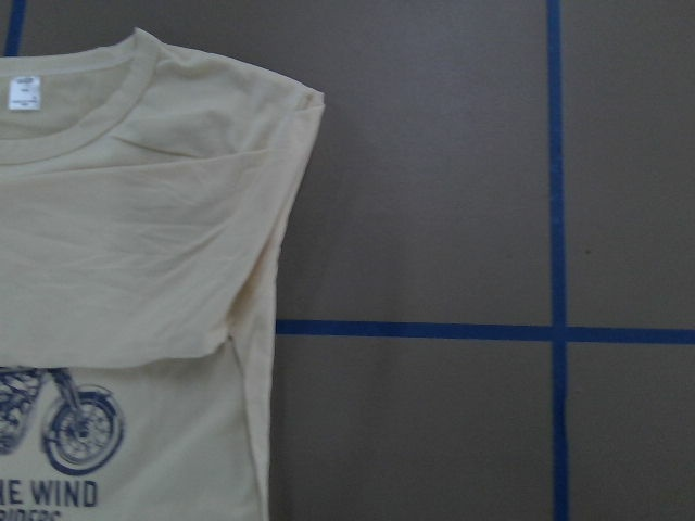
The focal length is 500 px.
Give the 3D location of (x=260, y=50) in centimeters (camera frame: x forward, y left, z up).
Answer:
(36.8, 6.5, 15.3)

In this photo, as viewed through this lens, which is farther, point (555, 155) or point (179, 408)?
point (555, 155)

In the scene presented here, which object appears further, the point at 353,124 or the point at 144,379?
the point at 353,124

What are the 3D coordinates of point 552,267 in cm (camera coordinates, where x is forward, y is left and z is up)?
(34.7, -14.0, -0.6)

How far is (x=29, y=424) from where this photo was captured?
320 mm

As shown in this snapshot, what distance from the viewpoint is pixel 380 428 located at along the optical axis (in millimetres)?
327

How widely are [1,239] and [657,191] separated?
458 millimetres

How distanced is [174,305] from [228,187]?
89mm

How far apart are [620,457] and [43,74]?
0.479 metres

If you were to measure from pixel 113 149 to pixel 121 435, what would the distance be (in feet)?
0.637

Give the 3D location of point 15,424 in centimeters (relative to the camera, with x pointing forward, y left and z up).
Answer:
(31.9, 21.3, -10.6)

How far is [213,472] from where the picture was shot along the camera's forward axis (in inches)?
12.54

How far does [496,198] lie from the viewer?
0.354m

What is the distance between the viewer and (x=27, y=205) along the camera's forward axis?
1.132ft

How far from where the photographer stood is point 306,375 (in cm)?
33.1

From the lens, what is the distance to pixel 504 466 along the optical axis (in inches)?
12.79

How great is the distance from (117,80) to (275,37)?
0.118 m

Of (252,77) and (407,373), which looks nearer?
(407,373)

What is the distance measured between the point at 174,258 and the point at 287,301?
82mm

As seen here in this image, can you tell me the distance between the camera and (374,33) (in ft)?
1.221

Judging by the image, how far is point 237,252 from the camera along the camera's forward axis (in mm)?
343
